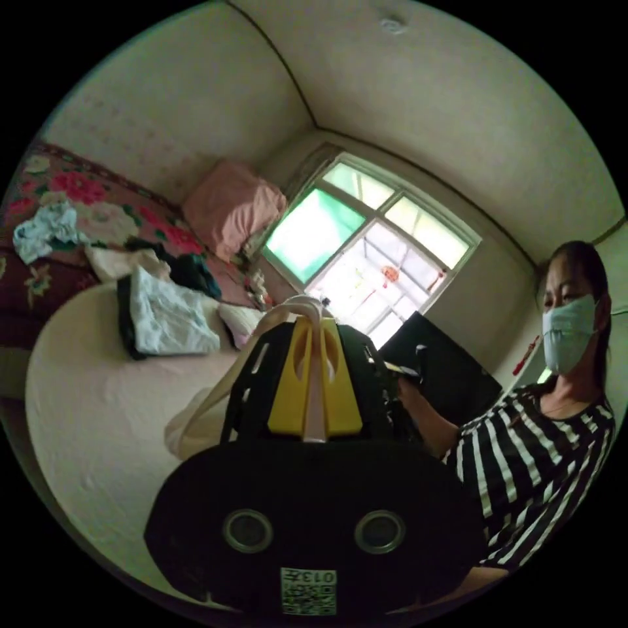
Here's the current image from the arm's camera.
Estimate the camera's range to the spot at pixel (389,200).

Looks like 1.74 meters.

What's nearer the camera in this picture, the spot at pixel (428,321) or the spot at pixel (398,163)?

The spot at pixel (428,321) is in front.

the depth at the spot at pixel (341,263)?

It's roughly 1.98 meters from the lens.

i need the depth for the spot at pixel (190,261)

Depth: 0.81 meters.

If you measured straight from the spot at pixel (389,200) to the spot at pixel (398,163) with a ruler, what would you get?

Around 0.57 meters.

